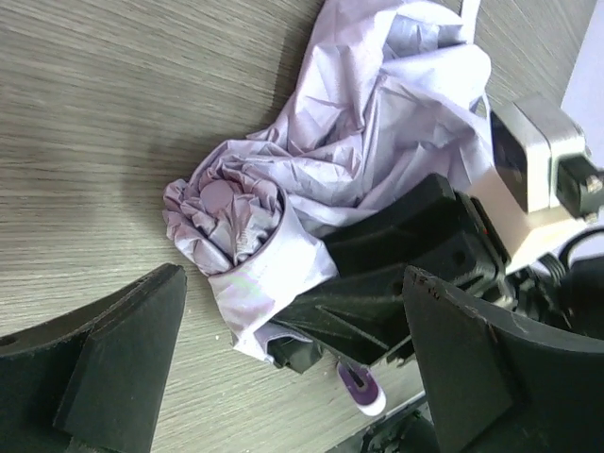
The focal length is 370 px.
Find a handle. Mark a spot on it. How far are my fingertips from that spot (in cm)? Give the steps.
Where the fingertips would meet: at (294, 274), depth ~ 14.9 cm
Handle: at (361, 390), depth ~ 33.6 cm
Ahead = object depth - fingertip depth = 33.6 - 14.9 = 18.7 cm
Right of the fingertips ~ 5.7 cm
Down from the fingertips ~ 12.9 cm
Total distance = sqrt(ahead**2 + right**2 + down**2) = sqrt(18.7**2 + 5.7**2 + 12.9**2) = 23.4 cm
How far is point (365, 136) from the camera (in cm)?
20.8
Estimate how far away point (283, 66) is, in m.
0.217
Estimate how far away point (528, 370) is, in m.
0.070
